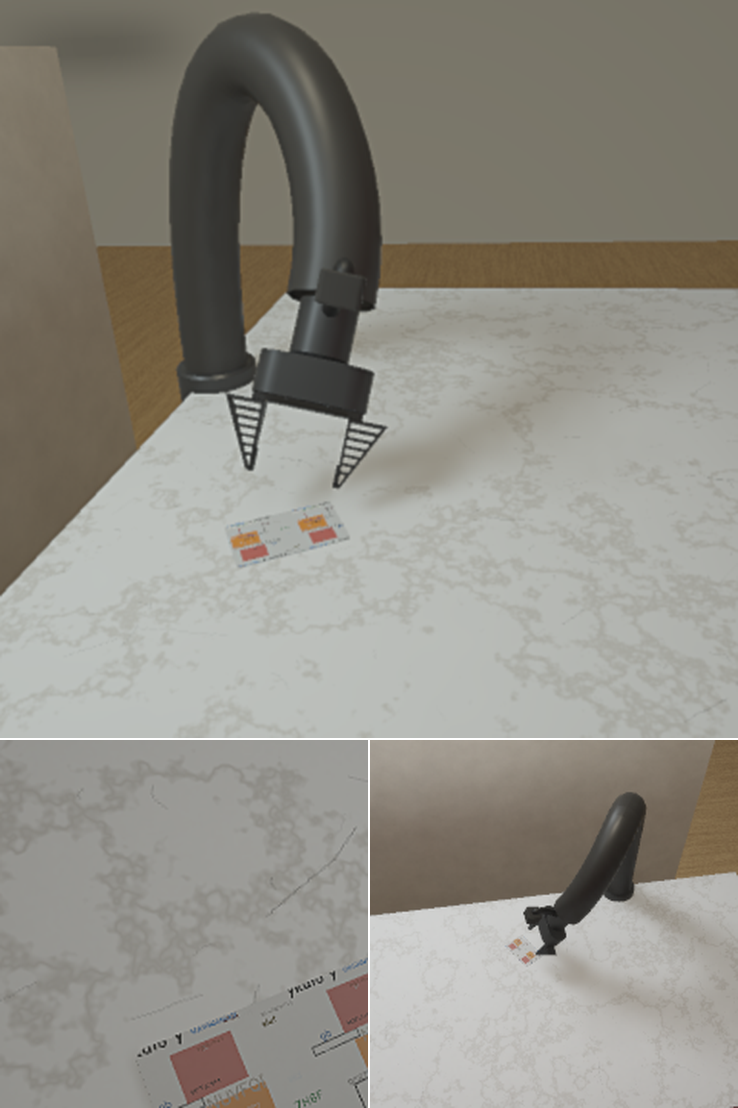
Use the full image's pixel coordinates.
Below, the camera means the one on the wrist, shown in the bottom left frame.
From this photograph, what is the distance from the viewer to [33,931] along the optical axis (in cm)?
17.9

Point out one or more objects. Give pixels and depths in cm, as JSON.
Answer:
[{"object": "card", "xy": [291, 1089], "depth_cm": 17.0}]

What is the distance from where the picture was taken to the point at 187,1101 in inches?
6.57

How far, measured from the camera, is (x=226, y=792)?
19.8 centimetres

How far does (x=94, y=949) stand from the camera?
0.178 meters

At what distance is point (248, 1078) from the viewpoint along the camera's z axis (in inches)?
6.68
